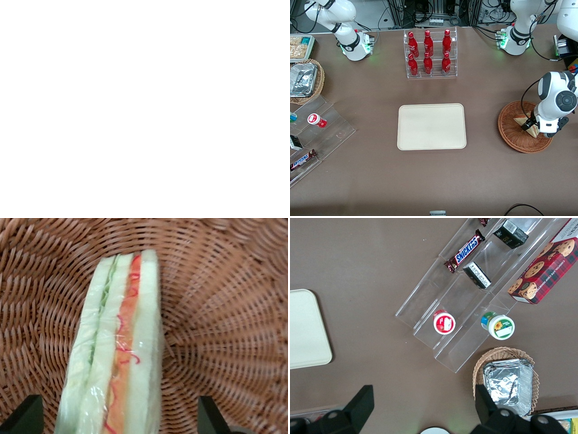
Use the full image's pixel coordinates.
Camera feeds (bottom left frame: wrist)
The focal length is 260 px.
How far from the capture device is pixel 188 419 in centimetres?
24.2

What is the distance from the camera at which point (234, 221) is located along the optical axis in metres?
0.186

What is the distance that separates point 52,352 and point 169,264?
13.4 cm

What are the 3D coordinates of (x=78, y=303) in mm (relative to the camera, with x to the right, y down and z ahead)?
(-58, -20, 233)

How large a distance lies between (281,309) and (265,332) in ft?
0.070

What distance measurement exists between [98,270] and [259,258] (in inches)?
4.80

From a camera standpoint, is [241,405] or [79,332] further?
[241,405]

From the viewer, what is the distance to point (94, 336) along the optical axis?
16.1cm

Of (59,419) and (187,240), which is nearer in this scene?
(59,419)

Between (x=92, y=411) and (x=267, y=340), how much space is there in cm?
15.1

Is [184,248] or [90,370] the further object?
[184,248]

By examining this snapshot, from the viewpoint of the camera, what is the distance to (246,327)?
21.3cm

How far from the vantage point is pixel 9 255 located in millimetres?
197

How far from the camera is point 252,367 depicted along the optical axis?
8.69 inches

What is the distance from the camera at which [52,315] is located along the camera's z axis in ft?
0.782

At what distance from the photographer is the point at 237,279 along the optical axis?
20.8 cm

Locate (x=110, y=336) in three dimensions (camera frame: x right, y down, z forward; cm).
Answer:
(-2.0, 0.6, 15.9)

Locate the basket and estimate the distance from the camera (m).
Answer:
(248, 284), 0.207 m
